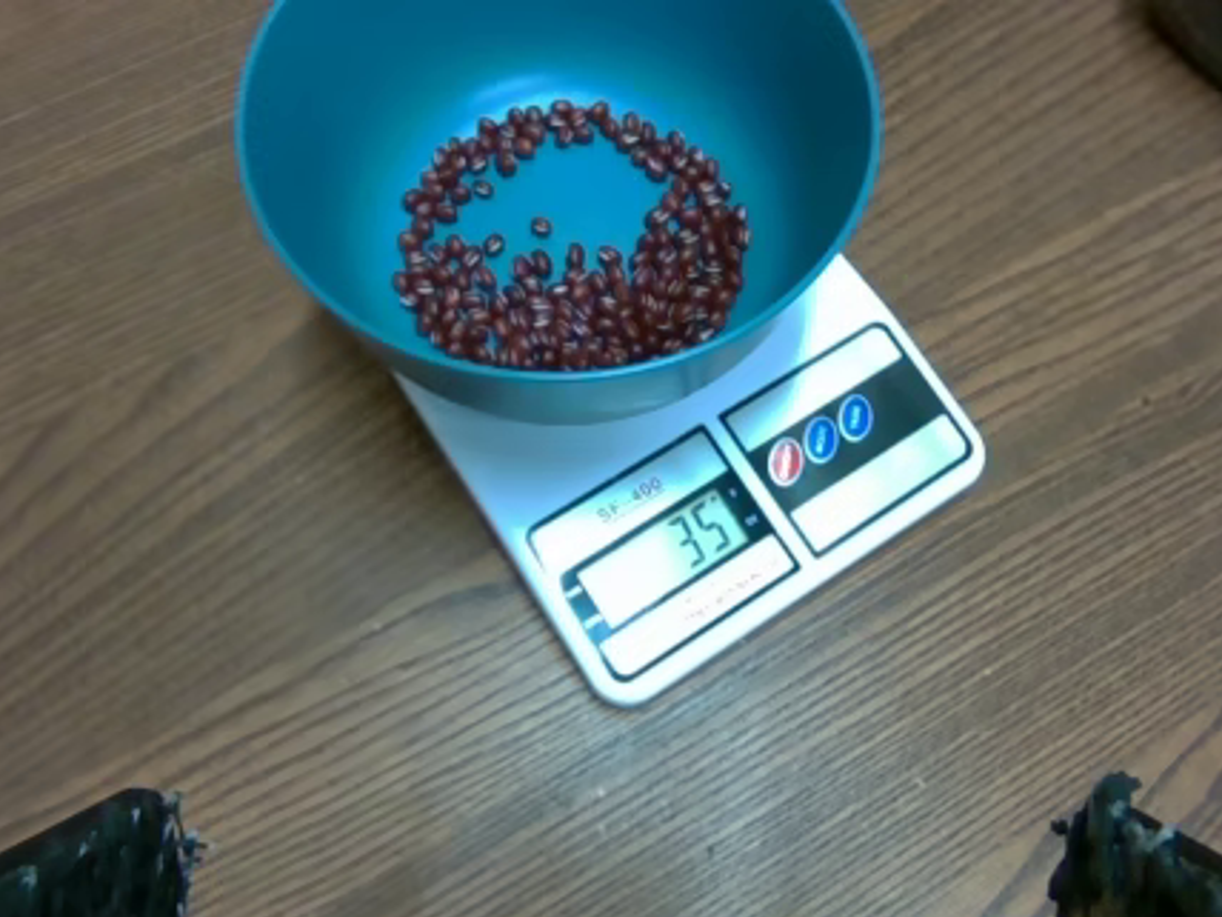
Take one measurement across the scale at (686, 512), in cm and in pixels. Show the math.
Physical size ≈ 15.1 cm
Opposite edges: (509, 551), (887, 312)
Size in the image = √((887 − 509)² + (551 − 312)²) = 447 px
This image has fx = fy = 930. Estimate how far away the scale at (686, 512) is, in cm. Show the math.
Distance from the camera = focal length × physical size ÷ size in the image = 930 × 15.1 ÷ 447 = 31.4 cm
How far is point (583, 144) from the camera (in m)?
0.311
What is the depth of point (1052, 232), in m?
0.357
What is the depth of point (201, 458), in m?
0.315
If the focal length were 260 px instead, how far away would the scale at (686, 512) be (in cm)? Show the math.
Distance from the camera = focal length × physical size ÷ size in the image = 260 × 15.1 ÷ 447 = 8.8 cm
